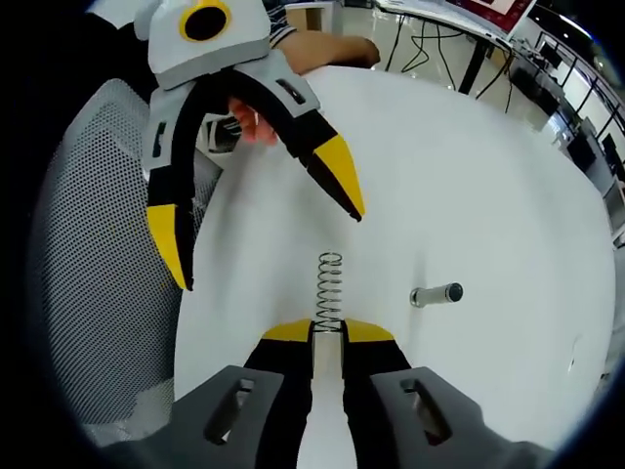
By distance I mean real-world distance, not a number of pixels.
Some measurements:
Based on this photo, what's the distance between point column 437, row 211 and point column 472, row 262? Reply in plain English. Straight-line distance, point column 437, row 211 to point column 472, row 262: 0.061 m.
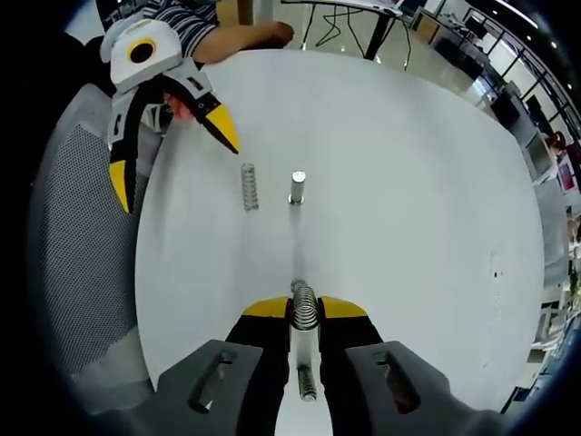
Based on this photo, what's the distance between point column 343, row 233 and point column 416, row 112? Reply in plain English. Straight-line distance, point column 343, row 233 to point column 416, row 112: 0.290 m.
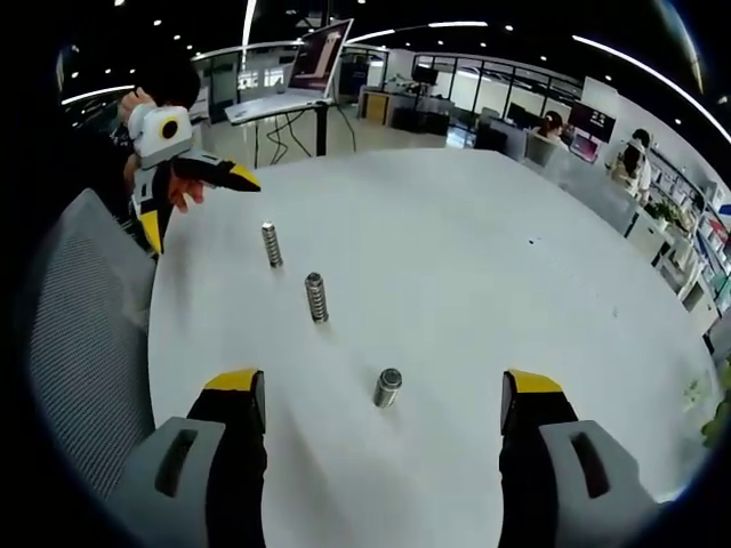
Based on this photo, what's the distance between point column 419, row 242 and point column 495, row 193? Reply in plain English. Straight-line distance, point column 419, row 242 to point column 495, row 193: 0.336 m.
